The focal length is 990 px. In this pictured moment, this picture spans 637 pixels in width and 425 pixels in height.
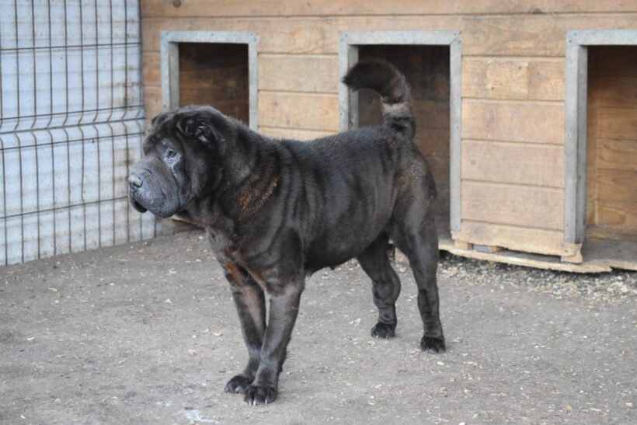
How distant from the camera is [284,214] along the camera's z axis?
14.8 feet

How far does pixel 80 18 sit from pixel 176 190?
4196mm

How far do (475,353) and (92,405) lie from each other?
2.00 meters

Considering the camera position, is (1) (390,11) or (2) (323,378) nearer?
(2) (323,378)

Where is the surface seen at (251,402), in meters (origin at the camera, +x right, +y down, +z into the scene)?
(-0.30, 0.86, 4.49)

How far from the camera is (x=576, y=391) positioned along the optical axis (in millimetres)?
4688

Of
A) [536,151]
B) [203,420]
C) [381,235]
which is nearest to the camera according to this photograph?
[203,420]

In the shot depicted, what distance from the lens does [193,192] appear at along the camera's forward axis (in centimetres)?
422

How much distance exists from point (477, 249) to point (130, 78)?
335 centimetres

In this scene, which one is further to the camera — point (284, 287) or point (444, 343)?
point (444, 343)

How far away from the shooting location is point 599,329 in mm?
5715

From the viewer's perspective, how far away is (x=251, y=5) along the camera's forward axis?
7.66 meters

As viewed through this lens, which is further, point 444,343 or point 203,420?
point 444,343

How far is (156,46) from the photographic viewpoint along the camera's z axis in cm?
831

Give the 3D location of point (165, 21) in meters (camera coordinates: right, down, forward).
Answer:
(-1.26, -1.58, 8.20)

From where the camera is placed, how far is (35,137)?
299 inches

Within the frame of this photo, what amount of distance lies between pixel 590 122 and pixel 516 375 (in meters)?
3.27

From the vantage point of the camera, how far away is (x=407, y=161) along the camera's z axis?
5.22 m

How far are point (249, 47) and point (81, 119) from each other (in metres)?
1.48

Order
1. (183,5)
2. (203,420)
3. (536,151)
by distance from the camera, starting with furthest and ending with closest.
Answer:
(183,5), (536,151), (203,420)

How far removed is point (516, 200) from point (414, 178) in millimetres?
1673

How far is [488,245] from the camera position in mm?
6848

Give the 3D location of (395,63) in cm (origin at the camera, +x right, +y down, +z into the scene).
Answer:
(66, -128, 855)
